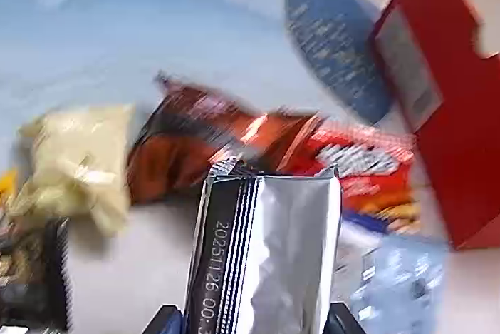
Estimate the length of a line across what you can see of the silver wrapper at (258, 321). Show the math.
Real span ≈ 3.6 cm
Edge pixels: (185, 313), (322, 328)
Span in the image = √((322 - 185)² + (328 - 313)²) = 138 px
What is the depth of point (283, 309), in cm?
13.6
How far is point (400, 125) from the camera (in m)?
0.40
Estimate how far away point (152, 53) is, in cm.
36.9
